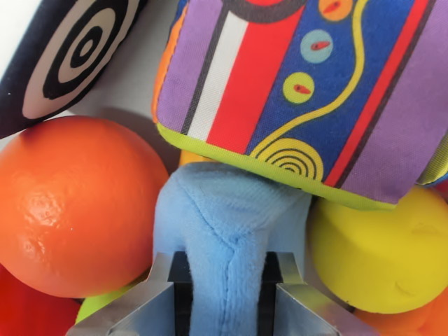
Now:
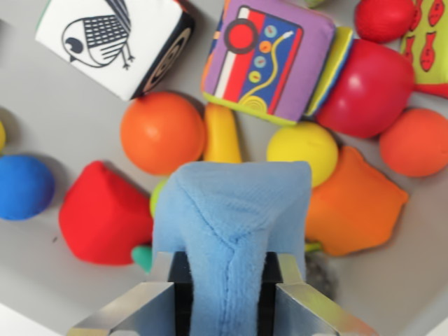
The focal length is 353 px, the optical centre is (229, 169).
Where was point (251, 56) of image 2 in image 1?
[293, 29]
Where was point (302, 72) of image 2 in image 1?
[430, 79]
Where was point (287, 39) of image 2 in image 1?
out of view
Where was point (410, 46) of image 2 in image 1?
out of view
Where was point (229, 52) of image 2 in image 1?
[230, 16]
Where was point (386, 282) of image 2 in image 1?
out of view
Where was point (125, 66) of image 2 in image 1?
out of view
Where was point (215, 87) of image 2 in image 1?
[190, 110]
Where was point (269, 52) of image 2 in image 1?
[345, 21]
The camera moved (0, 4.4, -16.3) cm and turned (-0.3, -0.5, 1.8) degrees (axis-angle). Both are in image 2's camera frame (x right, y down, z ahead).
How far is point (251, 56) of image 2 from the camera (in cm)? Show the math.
Same point in image 1: (293, 29)
Lens distortion: small
Corrected for the turn = (293, 29) rotated by (0.3, 0.5, -1.8) degrees = (292, 25)
Disparity in x = 292 − 251 = 41 px
Pixels from centre = 292 − 229 = 63 px
Depth = (focal length × move right − pixels from centre × move ahead) / disparity = (353 × 0 − 63 × (-16.3)) / 41 = (0 − (-1026.9)) / 41 = 1026.9 / 41 = 25.0 cm
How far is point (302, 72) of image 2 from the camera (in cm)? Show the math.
Same point in image 1: (430, 79)
Lens distortion: small
Corrected for the turn = (430, 79) rotated by (0.3, 0.5, -1.8) degrees = (431, 70)
Disparity in x = 431 − 302 = 129 px
Pixels from centre = 431 − 229 = 202 px
Depth = (focal length × move right − pixels from centre × move ahead) / disparity = (353 × 0 − 202 × (-16.3)) / 129 = (0 − (-3292.6)) / 129 = 3292.6 / 129 = 25.5 cm
